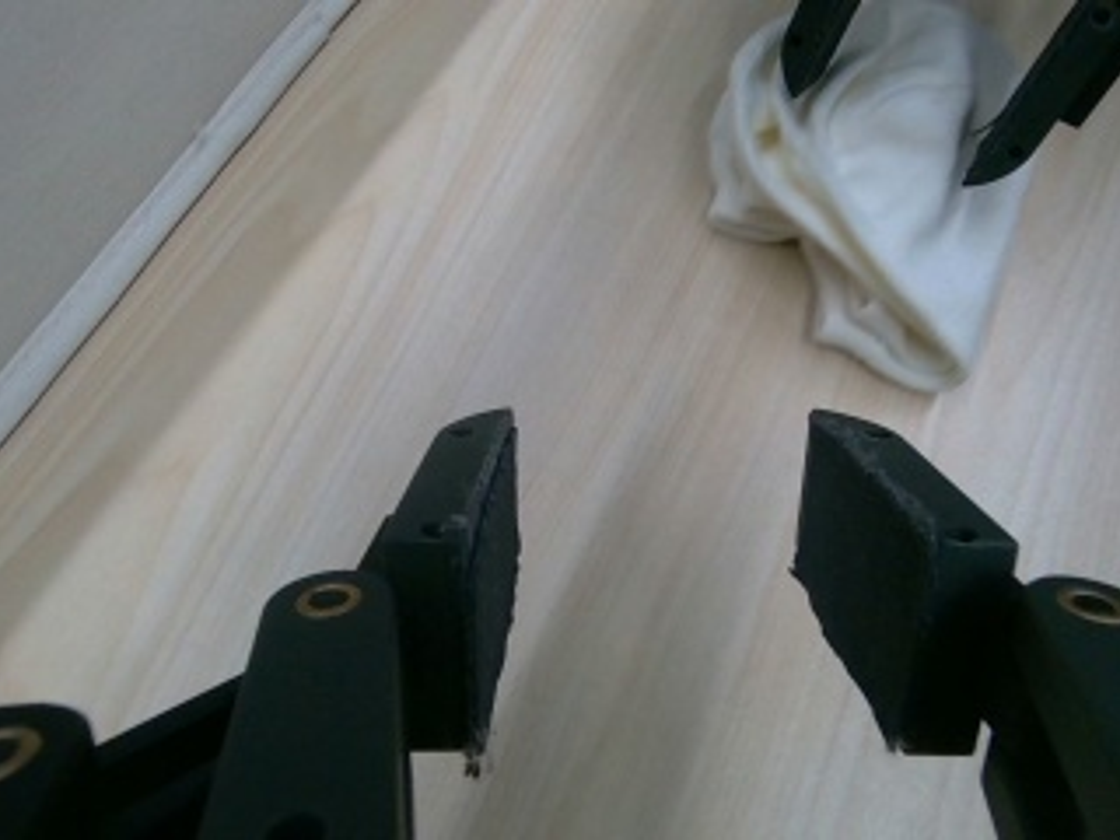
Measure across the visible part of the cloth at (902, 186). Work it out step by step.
Actual size ≈ 7.8 cm
Edges: (712, 132), (1015, 219)
Size in pixels = √((1015 − 712)² + (219 − 132)²) = 315 px
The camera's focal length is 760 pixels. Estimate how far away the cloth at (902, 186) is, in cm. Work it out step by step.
Distance from the camera = focal length × actual size / size in pixels = 760 × 7.8 / 315 = 18.8 cm
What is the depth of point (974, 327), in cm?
17.7
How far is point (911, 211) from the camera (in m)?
0.17
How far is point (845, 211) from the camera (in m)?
0.17
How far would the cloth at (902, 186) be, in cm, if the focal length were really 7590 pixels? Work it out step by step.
Distance from the camera = focal length × actual size / size in pixels = 7590 × 7.8 / 315 = 187.9 cm
